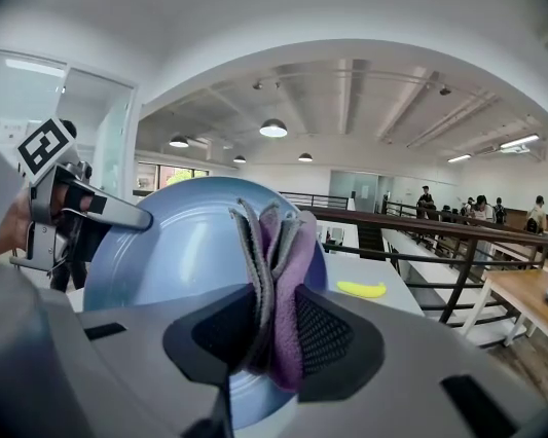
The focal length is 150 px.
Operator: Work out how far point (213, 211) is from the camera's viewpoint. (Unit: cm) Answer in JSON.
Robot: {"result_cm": 20.2}
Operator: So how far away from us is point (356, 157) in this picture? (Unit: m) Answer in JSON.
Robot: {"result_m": 5.627}
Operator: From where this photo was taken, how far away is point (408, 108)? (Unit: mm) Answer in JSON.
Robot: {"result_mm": 2713}
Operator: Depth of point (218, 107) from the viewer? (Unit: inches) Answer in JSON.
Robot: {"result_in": 156.1}
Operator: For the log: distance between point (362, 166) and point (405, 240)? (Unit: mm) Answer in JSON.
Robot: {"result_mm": 3547}
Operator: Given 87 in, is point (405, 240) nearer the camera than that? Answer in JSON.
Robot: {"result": false}
